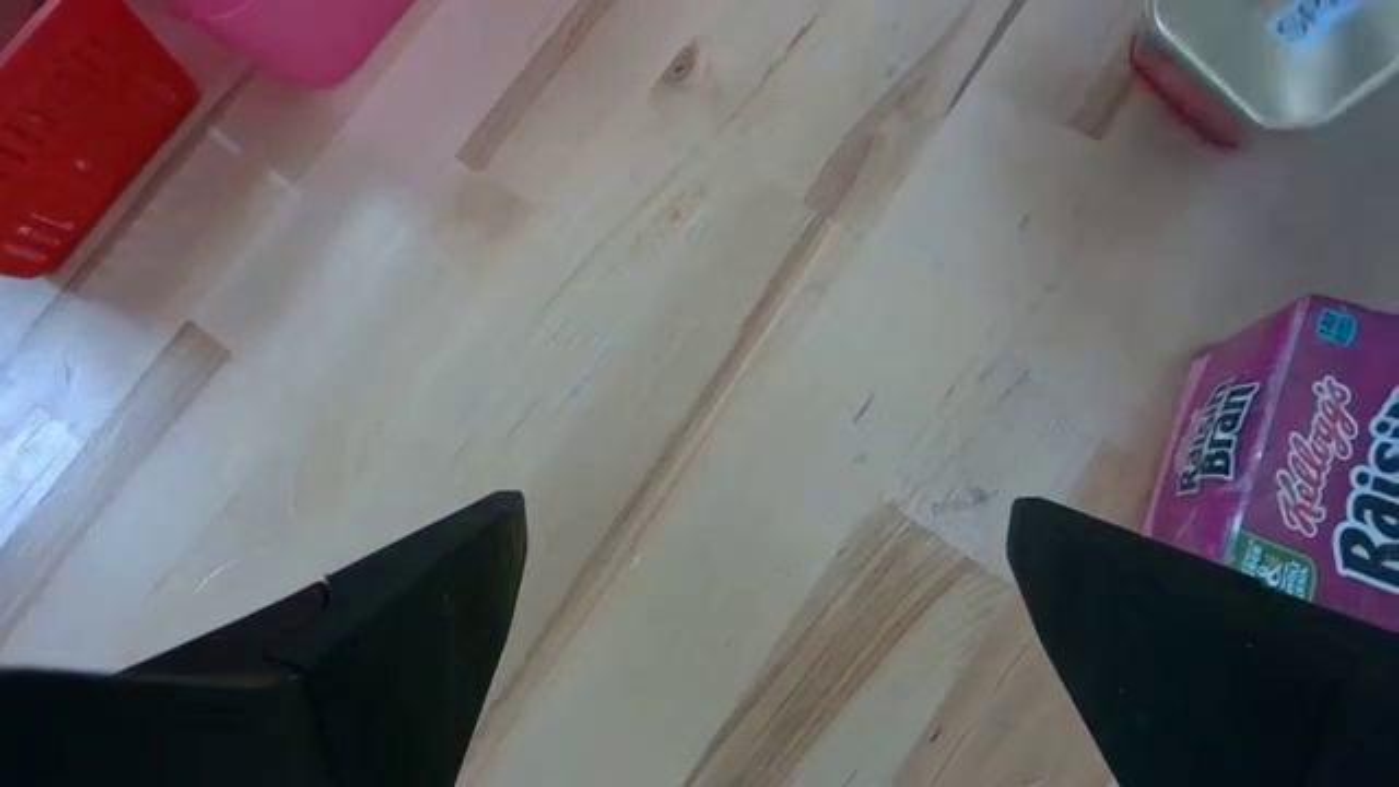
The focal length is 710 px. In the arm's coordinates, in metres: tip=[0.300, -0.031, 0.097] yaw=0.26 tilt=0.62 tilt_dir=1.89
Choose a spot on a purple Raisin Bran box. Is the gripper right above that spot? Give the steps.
Purple Raisin Bran box: at (1275, 501)
Spot straight below the gripper: (757, 555)
Offset right in the picture ≈ 0.110 m
Offset up in the picture ≈ 0.008 m
Picture right, in the arm's axes = (cos(yaw), sin(yaw)) = (cos(0.26), sin(0.26)) = (0.966, 0.257)
Picture up, in the arm's axes = (-sin(yaw), cos(yaw)) = (-0.257, 0.966)
Move = offset right · picture right + offset up · picture up = 0.110 · (0.966, 0.257) + 0.008 · (-0.257, 0.966) = (0.104, 0.036) m
New position = tip + move = (0.300, -0.031) + (0.104, 0.036) = (0.404, 0.005) m
Length of the move = √(0.104² + 0.036²) = 0.110 m
Lined up (within 0.02 m)? 0.110 ≥ 0.02, so no
